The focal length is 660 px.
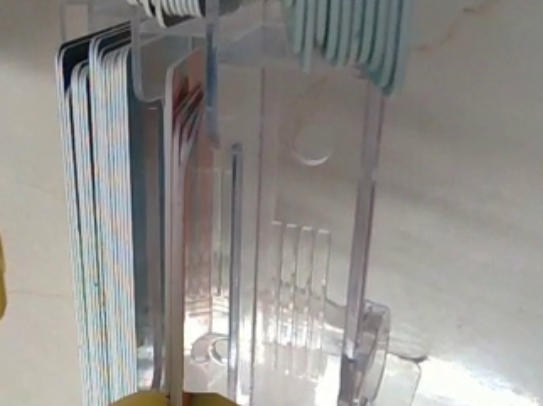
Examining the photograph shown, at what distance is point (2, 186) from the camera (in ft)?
0.768

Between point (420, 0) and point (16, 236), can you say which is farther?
point (16, 236)

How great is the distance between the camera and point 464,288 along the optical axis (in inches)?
7.27

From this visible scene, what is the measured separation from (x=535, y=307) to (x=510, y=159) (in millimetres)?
40

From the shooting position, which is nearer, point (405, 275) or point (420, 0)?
point (420, 0)

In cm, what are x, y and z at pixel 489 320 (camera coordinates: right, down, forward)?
(5.7, 3.1, 18.5)

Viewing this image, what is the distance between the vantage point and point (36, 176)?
22.7 centimetres

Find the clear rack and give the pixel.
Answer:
(311, 224)

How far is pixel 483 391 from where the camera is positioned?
0.193m

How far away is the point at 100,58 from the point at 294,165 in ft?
0.288

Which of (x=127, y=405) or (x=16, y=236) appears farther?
(x=16, y=236)

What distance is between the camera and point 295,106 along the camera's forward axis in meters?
0.182

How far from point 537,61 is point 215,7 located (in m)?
0.103

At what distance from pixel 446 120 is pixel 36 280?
158 millimetres

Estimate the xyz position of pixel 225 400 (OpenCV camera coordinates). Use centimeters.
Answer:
(-0.6, 2.6, 8.9)

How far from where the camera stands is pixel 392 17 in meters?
0.080

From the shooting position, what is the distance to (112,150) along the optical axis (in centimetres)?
11.1

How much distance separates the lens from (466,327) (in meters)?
0.188
